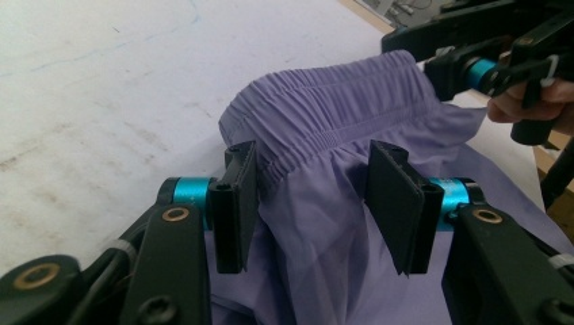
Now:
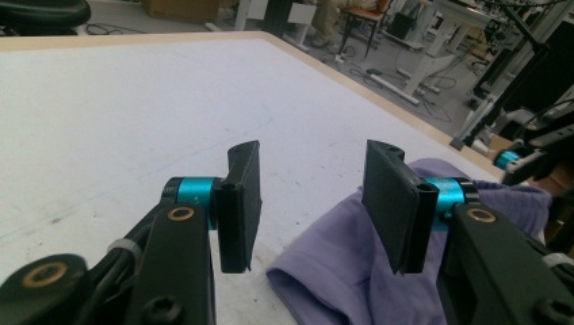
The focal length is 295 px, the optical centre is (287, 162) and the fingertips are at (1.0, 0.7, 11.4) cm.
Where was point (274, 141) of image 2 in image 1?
[198, 51]
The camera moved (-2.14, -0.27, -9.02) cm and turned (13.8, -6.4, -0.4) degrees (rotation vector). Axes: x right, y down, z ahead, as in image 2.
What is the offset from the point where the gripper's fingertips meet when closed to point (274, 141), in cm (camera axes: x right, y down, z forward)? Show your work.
Match in image 1: (198, 51)
Lens distortion: small
With the camera's turn undone = (198, 51) rotated by (-13.8, 6.4, 0.4) degrees = (237, 128)
Parallax in x = 237 - 274 = -37 px
Pixels from centre = 237 - 287 = -50 px
Depth = (focal length * move right - pixels from centre * move ahead) / parallax = (295 * (-2.14) - (-50) * (-9.02)) / (-37) = (-631.3 - 451) / (-37) = -1082.3 / (-37) = 29.3 cm
Right of the camera = (x - centre x) * depth / focal length = (274 - 287) * 29.3 / 295 = -1.3 cm
Down from the camera = (y - centre y) * depth / focal length = (141 - 162) * 29.3 / 295 = -2.1 cm
From the fingertips = (right, down, depth) - fingertips = (-1.3, -2.1, 29.3) - (1.0, 0.7, 11.4) = (-2.3, -2.8, 17.9) cm
Would closing now pinch that exact spot? no
